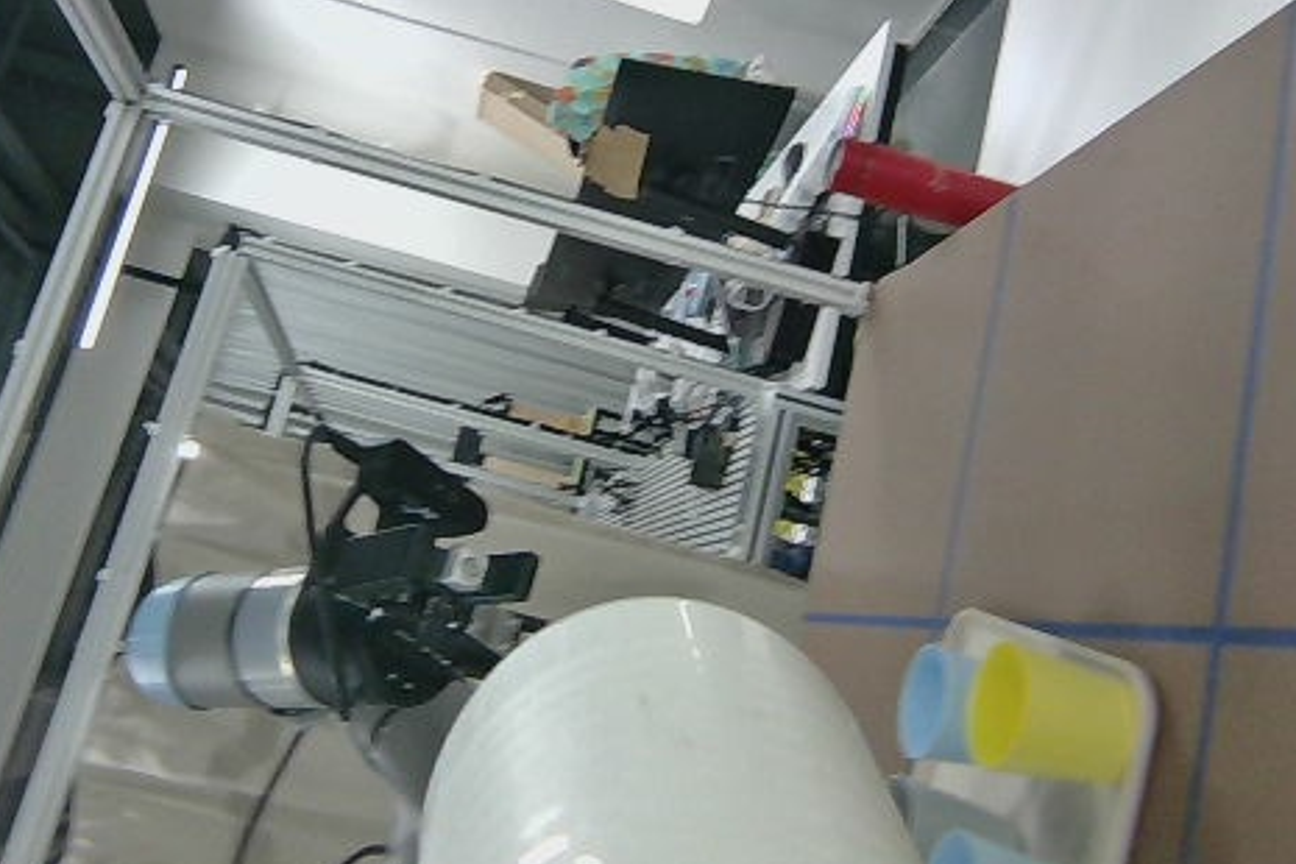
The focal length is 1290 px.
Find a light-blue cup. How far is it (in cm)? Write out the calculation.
Position in the image: (935, 692)
Endpoints: (933, 757), (940, 646)
Size in pixels = √((940 − 933)² + (757 − 646)²) = 111 px
Real size ≈ 7.0 cm
Depth = focal length × real size / size in pixels = 1290 × 7.0 / 111 = 81.4 cm
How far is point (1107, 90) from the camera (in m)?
1.284
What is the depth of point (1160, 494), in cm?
78.9
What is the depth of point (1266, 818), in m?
0.618
